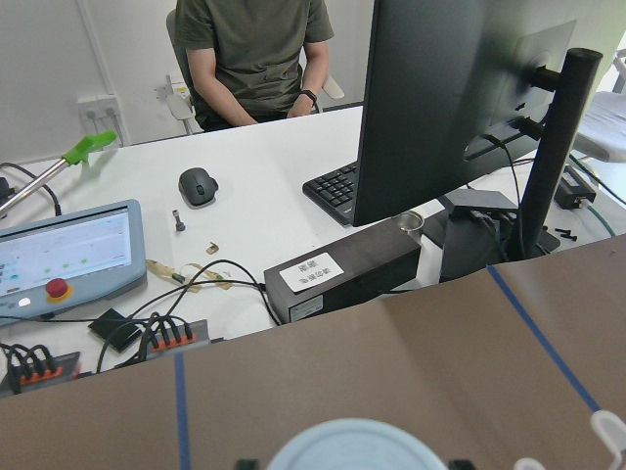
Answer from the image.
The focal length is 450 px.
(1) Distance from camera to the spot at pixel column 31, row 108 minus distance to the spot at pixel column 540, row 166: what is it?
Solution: 1447mm
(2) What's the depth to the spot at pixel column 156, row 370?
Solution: 496mm
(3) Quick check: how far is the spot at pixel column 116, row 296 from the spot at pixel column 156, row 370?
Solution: 256mm
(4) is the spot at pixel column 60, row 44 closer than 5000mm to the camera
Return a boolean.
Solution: true
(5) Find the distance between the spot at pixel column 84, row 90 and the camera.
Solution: 2082mm
